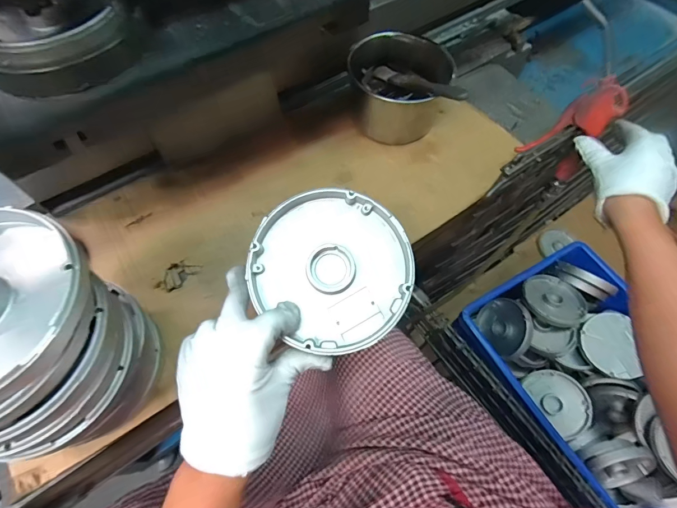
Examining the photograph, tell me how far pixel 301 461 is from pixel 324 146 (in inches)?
19.39

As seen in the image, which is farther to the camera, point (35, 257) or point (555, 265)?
point (555, 265)

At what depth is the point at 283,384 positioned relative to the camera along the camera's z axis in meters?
0.284

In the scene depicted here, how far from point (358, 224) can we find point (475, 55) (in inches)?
20.43

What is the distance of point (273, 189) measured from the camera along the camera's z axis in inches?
19.32

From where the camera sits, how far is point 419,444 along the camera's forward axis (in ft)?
1.332

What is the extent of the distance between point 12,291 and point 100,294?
5.1 cm

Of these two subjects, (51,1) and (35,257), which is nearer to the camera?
(35,257)

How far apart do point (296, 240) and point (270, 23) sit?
0.248m

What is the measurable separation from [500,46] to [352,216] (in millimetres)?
569

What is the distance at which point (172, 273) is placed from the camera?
1.405ft

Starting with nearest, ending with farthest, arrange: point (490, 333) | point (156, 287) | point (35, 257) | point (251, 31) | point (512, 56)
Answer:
point (35, 257)
point (251, 31)
point (156, 287)
point (512, 56)
point (490, 333)

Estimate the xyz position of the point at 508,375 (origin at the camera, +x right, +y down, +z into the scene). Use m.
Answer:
(0.359, 0.257, 0.746)

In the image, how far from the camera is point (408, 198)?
1.628 ft

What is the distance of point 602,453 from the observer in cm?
71.6

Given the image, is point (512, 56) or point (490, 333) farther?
point (490, 333)

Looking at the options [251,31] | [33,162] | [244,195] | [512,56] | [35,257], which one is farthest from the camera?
[512,56]

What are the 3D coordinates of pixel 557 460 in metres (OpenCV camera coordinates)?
(0.393, 0.370, 0.634)

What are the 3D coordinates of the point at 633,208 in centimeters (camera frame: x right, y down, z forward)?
(30.9, -4.7, 37.1)

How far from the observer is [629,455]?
2.263 ft

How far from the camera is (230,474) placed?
0.833ft

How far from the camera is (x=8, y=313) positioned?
0.790 feet

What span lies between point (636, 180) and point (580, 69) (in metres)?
0.585
